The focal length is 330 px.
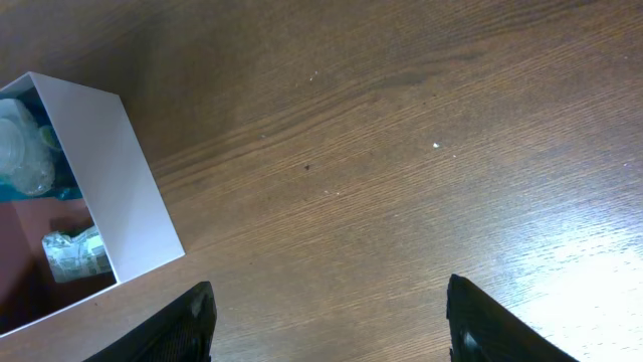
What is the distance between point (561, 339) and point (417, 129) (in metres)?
0.226

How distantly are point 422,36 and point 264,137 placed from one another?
0.176 metres

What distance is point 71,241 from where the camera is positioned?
1.124 ft

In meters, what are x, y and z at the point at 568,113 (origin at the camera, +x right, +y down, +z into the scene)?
(0.214, -0.057, 0.277)

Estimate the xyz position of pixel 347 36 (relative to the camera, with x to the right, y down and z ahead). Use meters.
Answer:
(0.027, -0.136, 0.309)

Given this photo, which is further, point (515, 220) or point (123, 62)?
point (123, 62)

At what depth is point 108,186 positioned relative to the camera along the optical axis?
0.292 metres

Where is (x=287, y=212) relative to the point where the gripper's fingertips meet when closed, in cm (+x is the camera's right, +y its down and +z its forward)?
(-3.1, -0.2, 23.3)

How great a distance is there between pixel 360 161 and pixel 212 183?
0.509 ft

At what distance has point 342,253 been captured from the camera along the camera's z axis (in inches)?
12.57

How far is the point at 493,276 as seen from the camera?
295 millimetres

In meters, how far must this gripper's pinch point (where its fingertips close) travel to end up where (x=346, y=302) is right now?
0.243

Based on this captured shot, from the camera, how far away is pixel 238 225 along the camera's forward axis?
338mm

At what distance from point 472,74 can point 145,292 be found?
405 millimetres

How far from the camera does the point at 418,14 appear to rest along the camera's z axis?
0.296m

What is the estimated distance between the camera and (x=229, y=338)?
34.6cm

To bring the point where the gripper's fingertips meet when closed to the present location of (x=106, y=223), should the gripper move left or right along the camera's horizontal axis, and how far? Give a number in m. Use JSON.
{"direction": "left", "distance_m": 0.179}

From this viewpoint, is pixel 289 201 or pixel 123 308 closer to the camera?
pixel 289 201

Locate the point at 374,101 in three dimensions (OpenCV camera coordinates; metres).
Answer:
(0.052, -0.074, 0.307)

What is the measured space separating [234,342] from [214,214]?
0.138m

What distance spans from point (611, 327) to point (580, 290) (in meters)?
0.039

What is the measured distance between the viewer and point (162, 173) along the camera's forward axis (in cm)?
35.2

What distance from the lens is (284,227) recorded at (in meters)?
0.329

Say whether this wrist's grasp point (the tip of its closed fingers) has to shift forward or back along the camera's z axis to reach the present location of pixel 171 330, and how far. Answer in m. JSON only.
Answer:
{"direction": "back", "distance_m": 0.024}

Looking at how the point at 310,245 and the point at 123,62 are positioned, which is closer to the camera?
the point at 310,245
